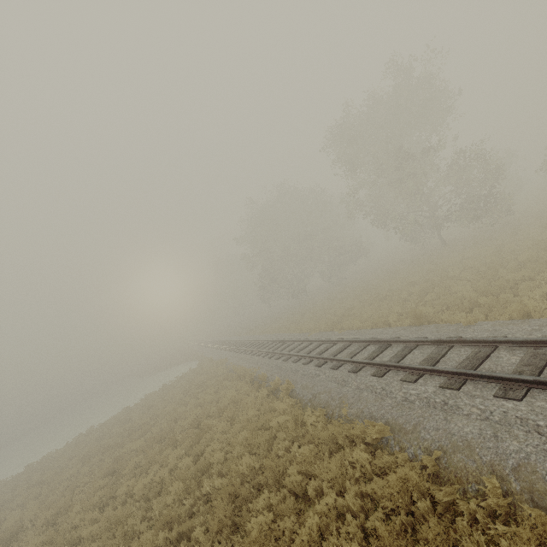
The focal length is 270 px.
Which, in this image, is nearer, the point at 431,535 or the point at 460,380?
the point at 431,535

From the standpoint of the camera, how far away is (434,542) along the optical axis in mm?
4078

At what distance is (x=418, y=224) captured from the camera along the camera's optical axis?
79.0ft

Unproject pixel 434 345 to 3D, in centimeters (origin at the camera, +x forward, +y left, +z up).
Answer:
(884, -521, -234)

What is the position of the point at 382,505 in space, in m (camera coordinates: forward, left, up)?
(4.86, -1.94, -4.13)

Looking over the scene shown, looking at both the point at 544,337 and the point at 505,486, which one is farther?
the point at 544,337

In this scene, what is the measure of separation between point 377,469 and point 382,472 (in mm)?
273

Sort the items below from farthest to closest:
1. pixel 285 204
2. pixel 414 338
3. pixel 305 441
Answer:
pixel 285 204, pixel 414 338, pixel 305 441

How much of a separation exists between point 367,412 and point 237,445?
4777 millimetres

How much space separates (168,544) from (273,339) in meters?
14.9

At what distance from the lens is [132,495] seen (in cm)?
1005

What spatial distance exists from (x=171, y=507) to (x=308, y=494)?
4.78 m

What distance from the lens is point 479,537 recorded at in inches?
161

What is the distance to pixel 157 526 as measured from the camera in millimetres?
7160

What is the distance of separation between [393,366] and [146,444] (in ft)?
42.8

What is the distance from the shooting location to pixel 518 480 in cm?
419

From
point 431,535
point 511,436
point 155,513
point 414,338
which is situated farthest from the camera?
point 414,338

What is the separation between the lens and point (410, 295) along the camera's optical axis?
58.1ft

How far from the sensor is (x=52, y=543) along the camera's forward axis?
30.2ft
